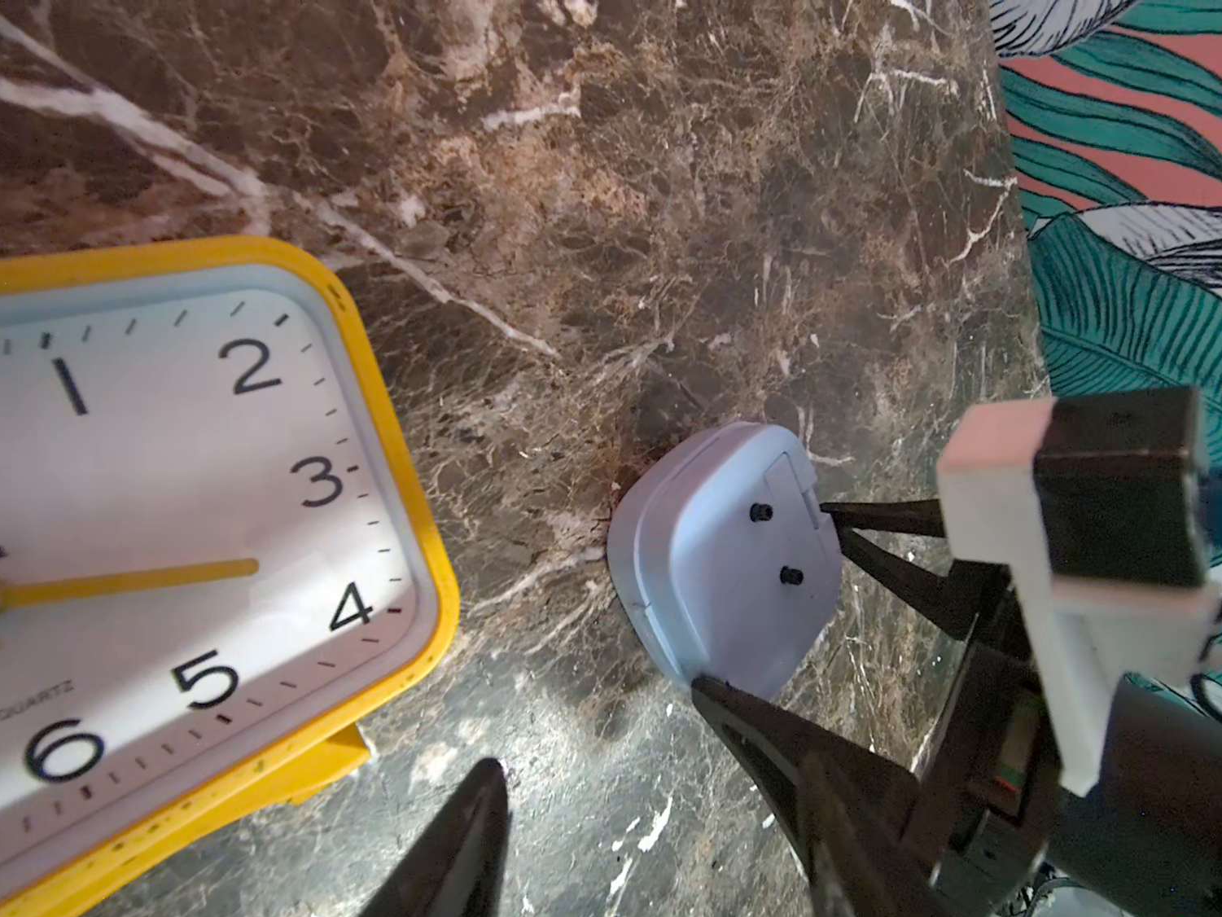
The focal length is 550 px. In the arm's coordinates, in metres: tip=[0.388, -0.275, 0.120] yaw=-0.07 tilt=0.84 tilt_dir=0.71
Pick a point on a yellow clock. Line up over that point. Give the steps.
Yellow clock: at (171, 585)
Going straight down, the gripper lands at: (449, 667)
Error right in the image ≈ -0.067 m
Error up in the image ≈ 0.030 m
Image right, in the arm's axes = (cos(yaw), sin(yaw)) = (cos(-0.07), sin(-0.07)) = (0.998, -0.070)
Image up, in the arm's axes = (-sin(yaw), cos(yaw)) = (0.070, 0.998)
Move = error right · image right + error up · image up = -0.067 · (0.998, -0.070) + 0.030 · (0.070, 0.998) = (-0.065, 0.035) m
Goal = tip + move = (0.388, -0.275) + (-0.065, 0.035) = (0.323, -0.240) m
Distance to move = √((-0.065)² + 0.035²) = 0.074 m
Lined up before moving (within 0.02 m)? 0.074 ≥ 0.02, so no
